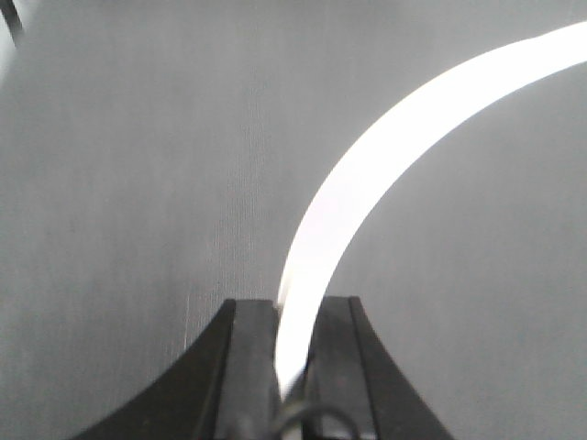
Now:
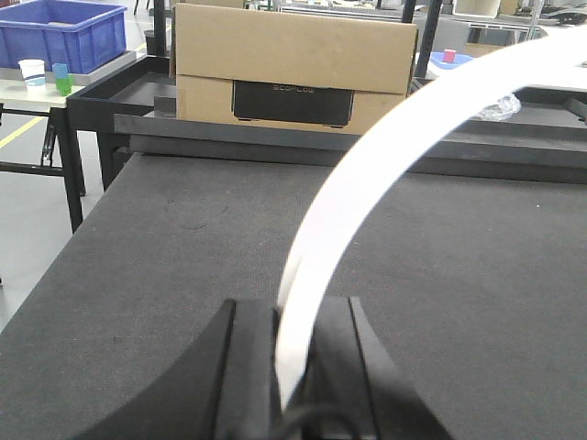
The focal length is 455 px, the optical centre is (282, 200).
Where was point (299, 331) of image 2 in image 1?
moved
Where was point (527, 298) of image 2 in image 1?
[559, 163]
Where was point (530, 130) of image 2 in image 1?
out of view
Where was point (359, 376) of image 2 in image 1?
on the gripper
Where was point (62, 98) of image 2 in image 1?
out of view
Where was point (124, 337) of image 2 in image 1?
[96, 229]
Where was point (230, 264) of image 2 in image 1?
[216, 130]
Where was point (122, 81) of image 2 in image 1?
out of view
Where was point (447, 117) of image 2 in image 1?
moved
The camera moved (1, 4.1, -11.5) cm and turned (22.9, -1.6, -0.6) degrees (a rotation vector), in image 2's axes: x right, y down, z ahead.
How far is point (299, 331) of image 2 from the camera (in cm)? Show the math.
Match in image 1: it moved, so can't triangulate
Estimated depth ≈ 9.2 cm
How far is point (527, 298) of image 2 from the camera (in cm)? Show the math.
Match in image 1: (559, 163)
Lens distortion: small
Without the rotation = (559, 163) rotated by (-22.9, 1.6, 0.6) degrees = (591, 354)
Disparity in x = 591 - 527 = 64 px
Pixels from centre = 591 - 282 = 309 px
Depth = (focal length * move right - pixels from centre * move ahead) / disparity = (455 * 1 - 309 * (-11.5)) / 64 = (455 - (-3553.5)) / 64 = 4008.5 / 64 = 62.6 cm
